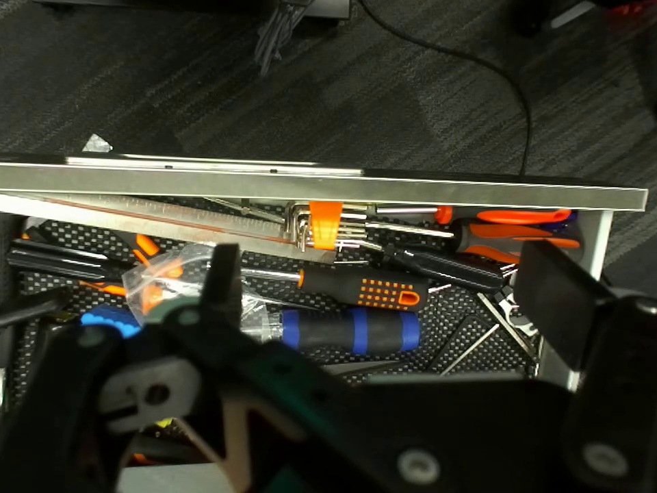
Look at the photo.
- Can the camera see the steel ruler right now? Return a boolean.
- true
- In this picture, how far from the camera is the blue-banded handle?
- 41.0 cm
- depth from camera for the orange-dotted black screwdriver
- 40.4 cm
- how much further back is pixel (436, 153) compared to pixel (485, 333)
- 78.6 cm
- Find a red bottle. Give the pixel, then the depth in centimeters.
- This photo doesn't show any red bottle.
